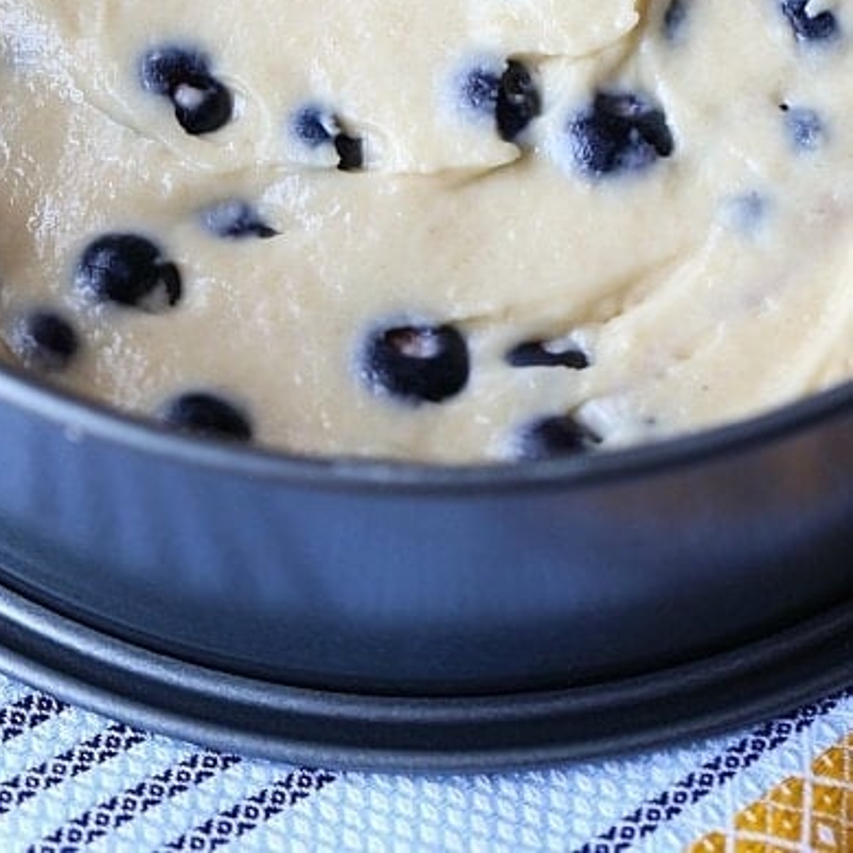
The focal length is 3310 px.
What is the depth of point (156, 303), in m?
0.41
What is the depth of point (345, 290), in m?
0.41
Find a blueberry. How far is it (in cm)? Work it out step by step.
Pixel: (417, 362)
Opposite edges: (362, 360), (470, 362)
Size in the image = √((470 - 362)² + (362 - 360)²) = 108 px
Physical size ≈ 1.3 cm
Distance = focal length × physical size / size in the image = 3310 × 1.3 / 108 = 39.8 cm
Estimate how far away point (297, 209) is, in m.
0.41
